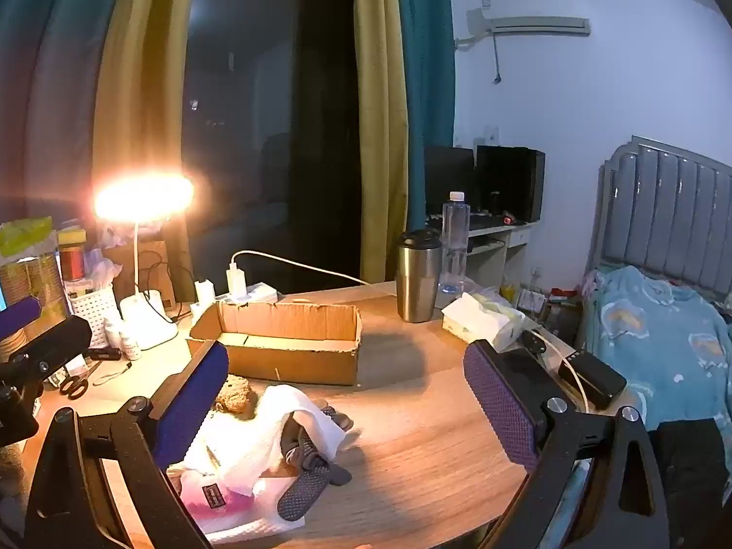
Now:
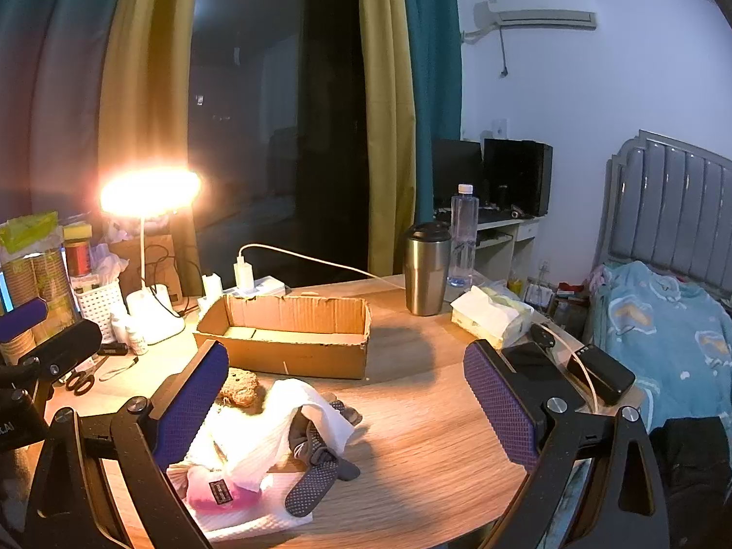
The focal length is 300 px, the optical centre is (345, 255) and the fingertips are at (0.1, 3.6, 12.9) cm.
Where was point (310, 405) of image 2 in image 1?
[301, 411]
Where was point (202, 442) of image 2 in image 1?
[196, 446]
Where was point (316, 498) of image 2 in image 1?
[308, 502]
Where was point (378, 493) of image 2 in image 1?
[369, 497]
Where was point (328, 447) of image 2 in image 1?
[320, 452]
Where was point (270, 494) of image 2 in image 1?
[263, 498]
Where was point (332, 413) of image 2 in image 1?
[323, 419]
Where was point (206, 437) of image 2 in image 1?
[199, 442]
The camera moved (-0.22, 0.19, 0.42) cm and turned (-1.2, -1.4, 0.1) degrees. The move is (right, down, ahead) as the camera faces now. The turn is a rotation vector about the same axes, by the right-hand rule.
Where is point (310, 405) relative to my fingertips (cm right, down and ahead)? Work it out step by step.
In image 1: (301, 411)
Lens distortion: too large to triangulate
Depth by eye ≈ 26.1 cm
Right of the camera ≈ -3.4 cm
Down from the camera ≈ 14.4 cm
Offset = (right, down, depth) - fingertips = (-3.4, 14.4, 26.1) - (0.1, 3.6, 12.9) = (-3.5, 10.8, 13.2) cm
If I closed now, would that point be between the fingertips? no
